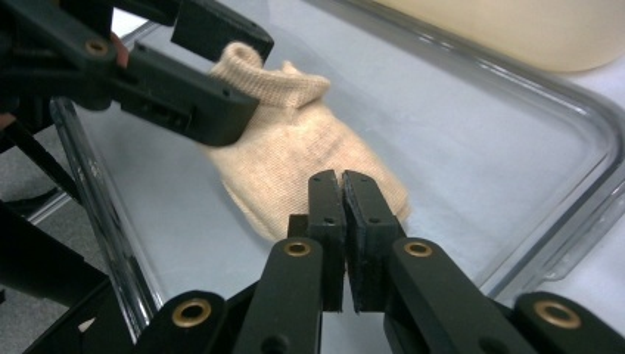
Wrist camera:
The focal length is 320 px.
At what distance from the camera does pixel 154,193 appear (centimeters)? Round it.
17
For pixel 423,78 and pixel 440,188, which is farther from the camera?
pixel 423,78
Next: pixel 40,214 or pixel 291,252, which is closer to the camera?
pixel 291,252
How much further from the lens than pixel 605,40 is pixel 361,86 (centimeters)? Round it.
5
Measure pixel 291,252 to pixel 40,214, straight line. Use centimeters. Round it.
145
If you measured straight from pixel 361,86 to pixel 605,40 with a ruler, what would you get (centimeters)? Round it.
10
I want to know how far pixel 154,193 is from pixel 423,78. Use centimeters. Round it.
15
